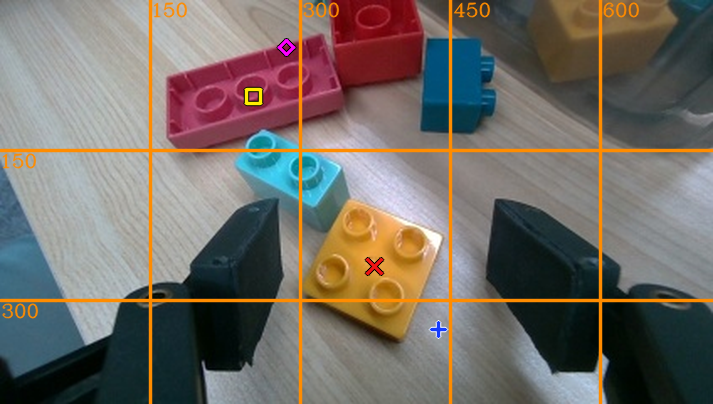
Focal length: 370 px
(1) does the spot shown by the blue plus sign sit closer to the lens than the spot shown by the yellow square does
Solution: Yes
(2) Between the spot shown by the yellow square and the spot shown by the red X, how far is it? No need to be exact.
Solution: Around 77 mm
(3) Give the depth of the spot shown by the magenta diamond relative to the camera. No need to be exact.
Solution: Around 142 mm
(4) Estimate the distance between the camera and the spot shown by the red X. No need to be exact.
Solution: Around 102 mm
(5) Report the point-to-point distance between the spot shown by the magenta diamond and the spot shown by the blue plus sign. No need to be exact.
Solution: Around 115 mm
